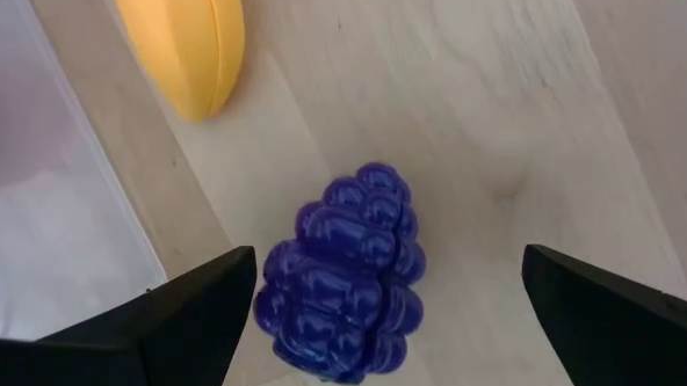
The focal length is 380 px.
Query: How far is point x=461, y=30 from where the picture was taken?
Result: around 13.2 cm
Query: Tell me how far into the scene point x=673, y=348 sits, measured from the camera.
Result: around 6.0 cm
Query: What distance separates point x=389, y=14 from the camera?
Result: around 13.4 cm
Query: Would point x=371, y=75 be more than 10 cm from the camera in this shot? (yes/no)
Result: yes
